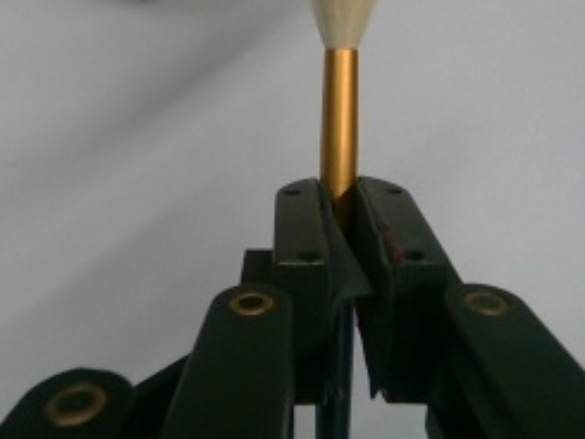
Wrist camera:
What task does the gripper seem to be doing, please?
Holding a paintbrush upright

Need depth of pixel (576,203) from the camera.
That's 18.1 cm.

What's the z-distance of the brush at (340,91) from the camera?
Maybe 11.1 cm.

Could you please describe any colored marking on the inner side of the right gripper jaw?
There is a small reddish mark on the inner side of the right jaw.

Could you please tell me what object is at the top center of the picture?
A paintbrush

